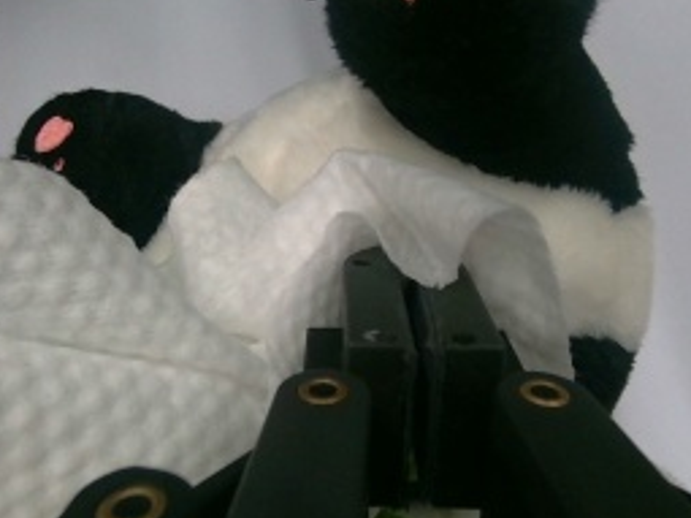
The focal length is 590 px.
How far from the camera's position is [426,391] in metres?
0.081

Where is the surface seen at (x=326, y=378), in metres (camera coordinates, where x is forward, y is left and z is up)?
(0.072, 0.002, -0.015)

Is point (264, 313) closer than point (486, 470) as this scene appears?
No

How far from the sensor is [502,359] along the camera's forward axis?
0.244 ft

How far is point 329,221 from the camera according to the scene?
10.9 cm

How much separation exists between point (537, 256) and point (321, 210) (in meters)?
0.039

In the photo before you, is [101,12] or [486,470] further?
[101,12]

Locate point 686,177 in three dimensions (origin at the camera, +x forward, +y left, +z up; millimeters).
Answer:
(264, -153, 37)

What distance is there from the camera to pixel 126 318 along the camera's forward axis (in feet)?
0.342

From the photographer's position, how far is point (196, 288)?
0.378ft

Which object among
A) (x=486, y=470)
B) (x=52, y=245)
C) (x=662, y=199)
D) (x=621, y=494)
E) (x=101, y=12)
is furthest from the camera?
(x=101, y=12)

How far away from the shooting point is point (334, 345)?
86 mm

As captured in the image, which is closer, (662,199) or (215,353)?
(215,353)

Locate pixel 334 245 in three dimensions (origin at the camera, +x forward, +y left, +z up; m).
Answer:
(0.108, 0.002, 0.002)

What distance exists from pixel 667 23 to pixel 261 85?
0.695ft

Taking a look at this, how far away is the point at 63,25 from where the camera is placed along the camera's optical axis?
283 millimetres

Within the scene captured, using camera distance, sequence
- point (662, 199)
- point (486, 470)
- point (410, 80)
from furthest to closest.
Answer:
point (662, 199), point (410, 80), point (486, 470)

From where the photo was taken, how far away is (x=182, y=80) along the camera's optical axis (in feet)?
0.893

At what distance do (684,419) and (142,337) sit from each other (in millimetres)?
205

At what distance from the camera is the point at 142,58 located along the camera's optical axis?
277 millimetres

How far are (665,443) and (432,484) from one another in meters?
0.178
